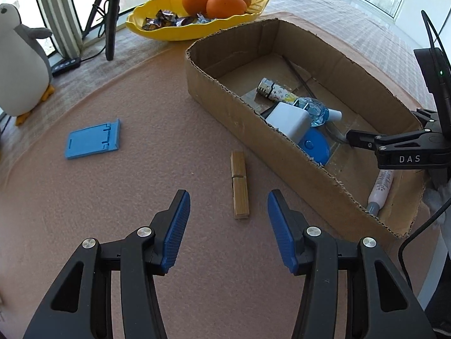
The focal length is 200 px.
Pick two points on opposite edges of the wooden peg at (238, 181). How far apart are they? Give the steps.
Actual size: about 6.0 cm
Edge pixels: (236, 150), (242, 218)
Size in the image = sqrt((242 - 236)^2 + (218 - 150)^2) = 68 px
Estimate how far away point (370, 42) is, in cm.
41.0
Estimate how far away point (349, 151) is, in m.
0.191
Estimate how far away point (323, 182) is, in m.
0.117
